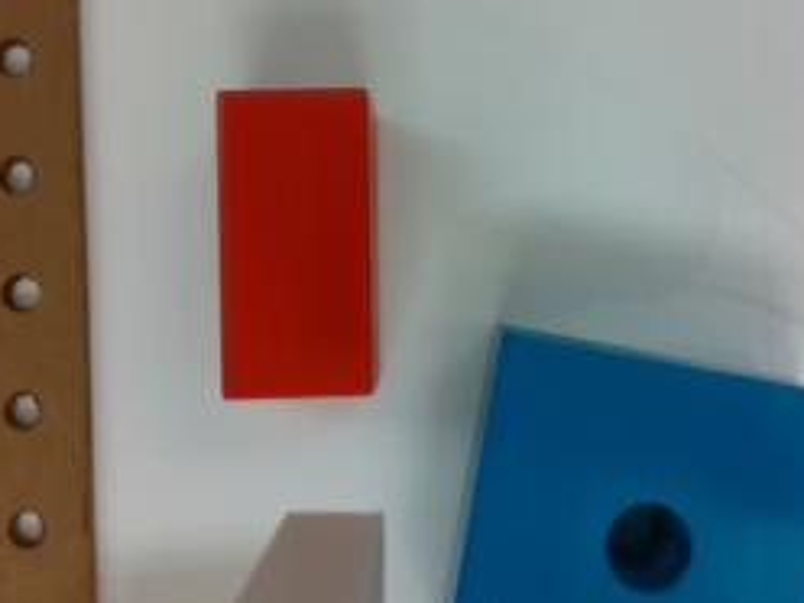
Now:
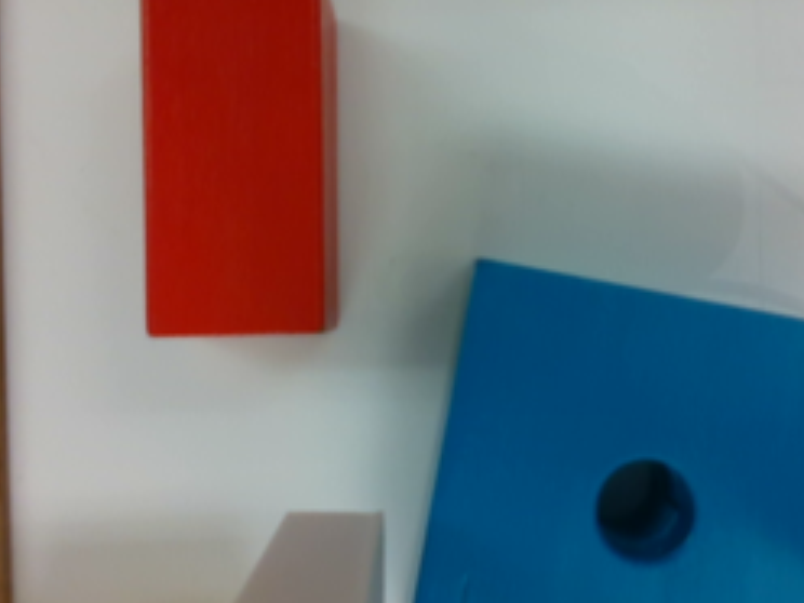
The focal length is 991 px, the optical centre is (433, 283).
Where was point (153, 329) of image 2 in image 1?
[227, 393]
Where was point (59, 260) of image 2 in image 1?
[138, 327]
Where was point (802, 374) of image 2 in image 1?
[780, 430]
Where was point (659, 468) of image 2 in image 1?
[660, 509]
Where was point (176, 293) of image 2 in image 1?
[247, 363]
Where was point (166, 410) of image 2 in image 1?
[231, 456]
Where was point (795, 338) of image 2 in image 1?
[774, 400]
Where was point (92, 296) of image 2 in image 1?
[166, 357]
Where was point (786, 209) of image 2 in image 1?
[769, 278]
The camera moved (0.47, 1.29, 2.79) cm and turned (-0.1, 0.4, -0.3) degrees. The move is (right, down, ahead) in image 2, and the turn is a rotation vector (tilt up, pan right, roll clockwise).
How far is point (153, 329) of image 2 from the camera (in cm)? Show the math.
In image 1: (227, 393)
Lens distortion: small
Corrected for the turn = (227, 393) rotated by (0.1, -0.4, 0.3) degrees = (219, 390)
Parallax in x = 219 - 153 = 66 px
Pixels from centre = 219 - 433 = -214 px
Depth = (focal length × move right - pixels from centre × move ahead) / parallax = (991 × 0.47 - (-214) × 2.79) / 66 = (465.77 - (-597.06)) / 66 = 1062.83 / 66 = 16.1 cm
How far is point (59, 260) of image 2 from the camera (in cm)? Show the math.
In image 1: (138, 327)
Lens distortion: small
Corrected for the turn = (138, 327) rotated by (0.1, -0.4, 0.3) degrees = (130, 324)
Parallax in x = 130 - 59 = 71 px
Pixels from centre = 130 - 433 = -303 px
Depth = (focal length × move right - pixels from centre × move ahead) / parallax = (991 × 0.47 - (-303) × 2.79) / 71 = (465.77 - (-845.37)) / 71 = 1311.14 / 71 = 18.5 cm
